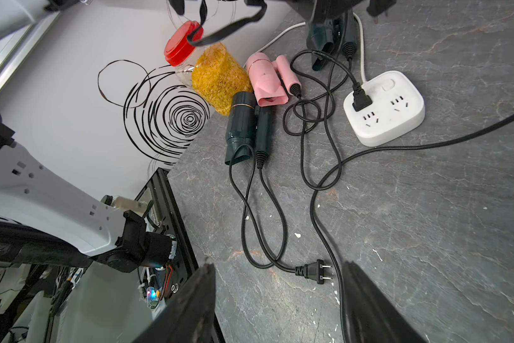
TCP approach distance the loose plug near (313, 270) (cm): 12.6
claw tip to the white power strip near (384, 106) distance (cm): 29.3
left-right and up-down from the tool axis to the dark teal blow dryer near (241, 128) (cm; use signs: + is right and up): (-8.4, -7.2)
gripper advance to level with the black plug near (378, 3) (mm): 209
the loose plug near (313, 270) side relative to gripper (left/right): right
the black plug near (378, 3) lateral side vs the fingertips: right
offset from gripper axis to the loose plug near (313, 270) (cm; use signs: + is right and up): (4.4, -17.2)
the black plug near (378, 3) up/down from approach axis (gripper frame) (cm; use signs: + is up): 12.1
